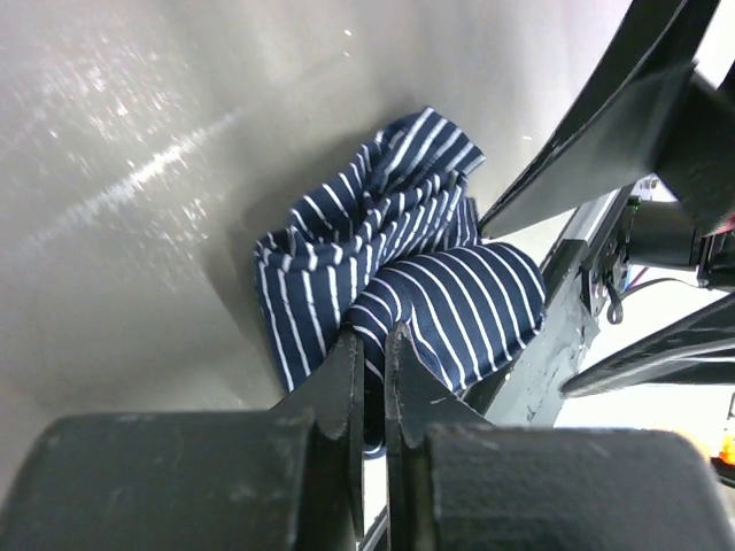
* **the striped cloth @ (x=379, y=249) approach-axis distance ahead of gripper:** 1.5 cm
